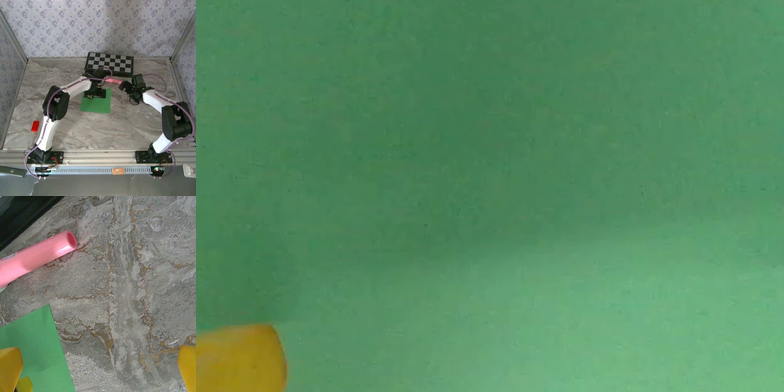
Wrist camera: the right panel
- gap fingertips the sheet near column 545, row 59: 45 mm.
